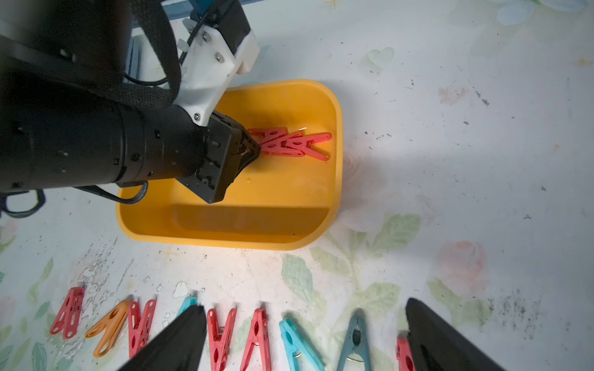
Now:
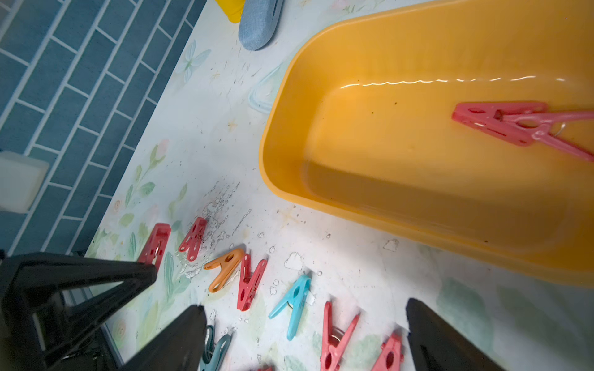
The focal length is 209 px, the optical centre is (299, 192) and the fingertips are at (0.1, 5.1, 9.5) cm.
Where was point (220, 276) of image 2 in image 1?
[106, 335]
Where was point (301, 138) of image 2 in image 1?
[166, 188]
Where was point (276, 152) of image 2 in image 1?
[138, 207]
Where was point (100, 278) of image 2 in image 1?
out of view
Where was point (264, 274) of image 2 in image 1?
[155, 313]
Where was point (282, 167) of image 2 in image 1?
[149, 216]
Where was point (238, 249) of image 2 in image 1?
[123, 302]
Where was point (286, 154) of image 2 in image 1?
[150, 205]
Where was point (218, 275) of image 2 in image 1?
[104, 336]
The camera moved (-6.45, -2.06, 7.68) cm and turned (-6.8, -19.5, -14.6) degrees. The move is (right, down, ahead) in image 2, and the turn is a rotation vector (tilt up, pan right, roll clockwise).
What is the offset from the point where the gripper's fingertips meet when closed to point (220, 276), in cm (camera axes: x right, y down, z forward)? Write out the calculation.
Match in image 1: (106, 335)
Lens distortion: small, but non-square pixels can throw off triangulation
Estimated depth ≈ 24.9 cm
Right of the camera ≈ -9.5 cm
Down from the camera ≈ 9.4 cm
From the fingertips = (right, down, depth) − fingertips = (-9.5, 9.4, 24.9) − (0.1, 5.1, 9.5) = (-9.6, 4.3, 15.4) cm
Between the fingers? no
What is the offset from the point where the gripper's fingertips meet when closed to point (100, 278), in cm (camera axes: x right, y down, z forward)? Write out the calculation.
Match in image 1: out of view, so can't triangulate
Estimated depth ≈ 15.2 cm
Right of the camera ≈ -14.6 cm
Down from the camera ≈ 5.8 cm
From the fingertips = (right, down, depth) − fingertips = (-14.6, 5.8, 15.2) − (0.1, 5.1, 9.5) = (-14.7, 0.7, 5.7) cm
Between the fingers? no
